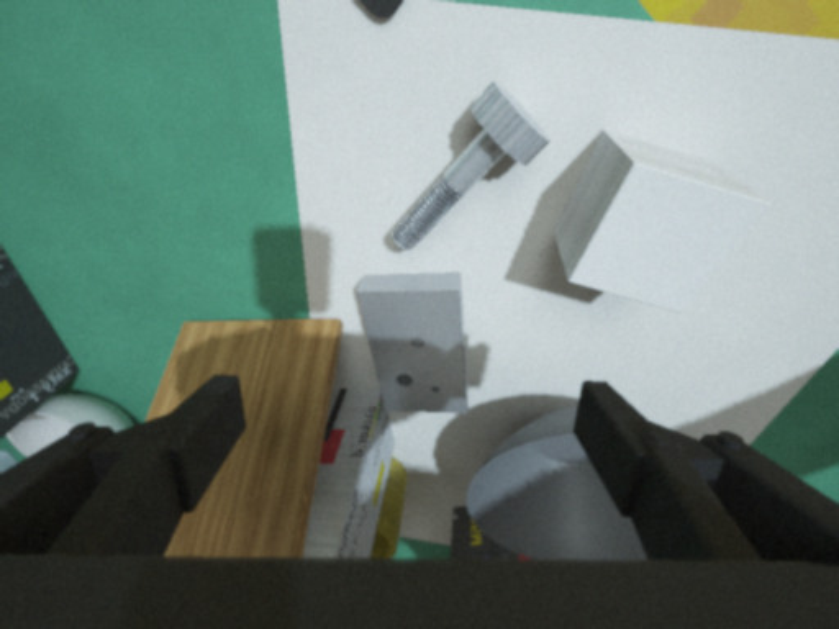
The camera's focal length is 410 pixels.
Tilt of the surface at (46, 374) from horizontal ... 90 deg
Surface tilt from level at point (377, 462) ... 90 deg
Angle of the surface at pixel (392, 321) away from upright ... 90 deg
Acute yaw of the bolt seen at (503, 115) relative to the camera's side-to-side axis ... 50 deg
